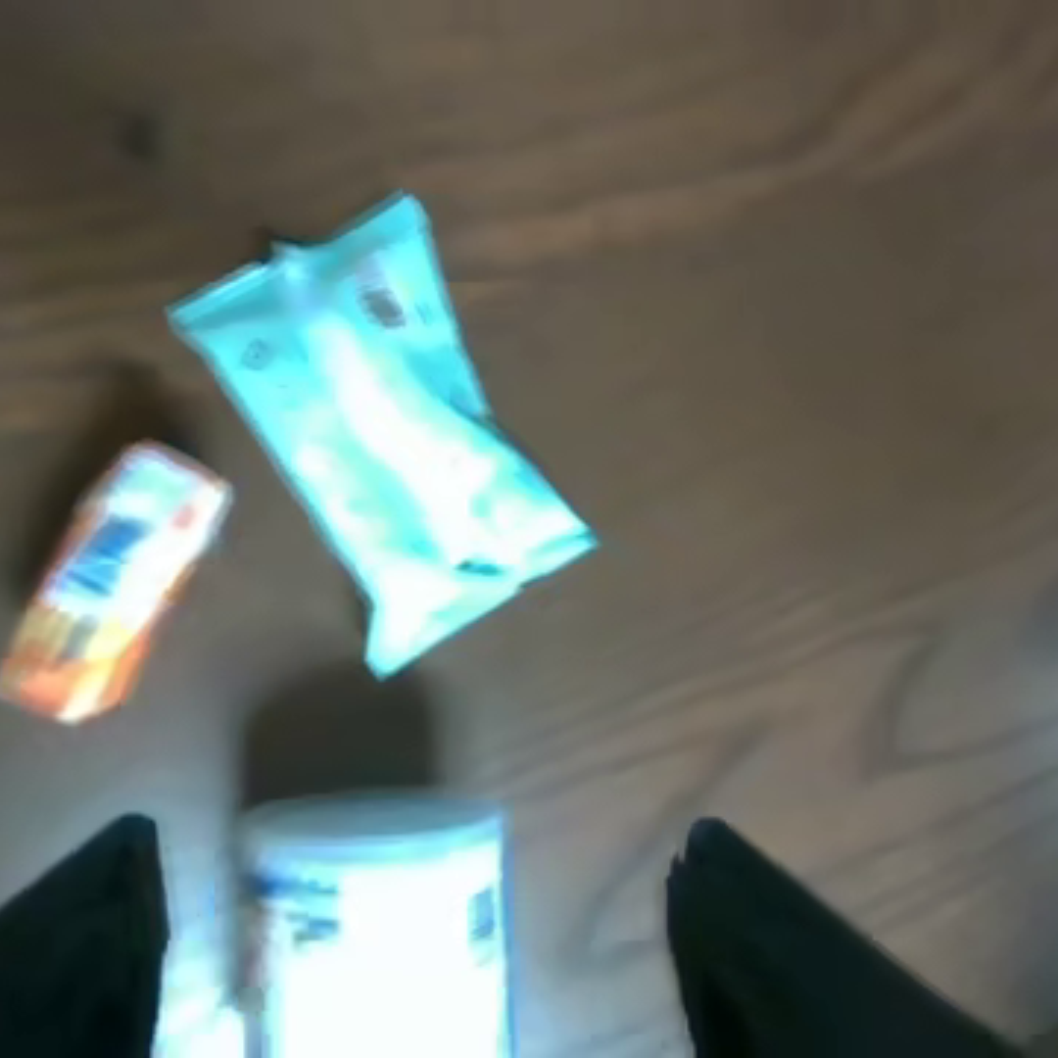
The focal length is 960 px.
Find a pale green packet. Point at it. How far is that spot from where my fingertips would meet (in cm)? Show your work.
Where the fingertips would meet: pixel (401, 867), depth ~ 9.5 cm
Pale green packet: pixel (321, 327), depth ~ 29.7 cm
Ahead = object depth - fingertip depth = 29.7 - 9.5 = 20.2 cm
Right of the fingertips ~ -2.7 cm
Down from the fingertips ~ -9.7 cm
Straight-line distance = sqrt(ahead**2 + right**2 + down**2) = sqrt(20.2**2 + (-2.7)**2 + (-9.7)**2) = 22.6 cm
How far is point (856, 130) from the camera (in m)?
0.373
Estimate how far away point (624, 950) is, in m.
0.331
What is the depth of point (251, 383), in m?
0.296
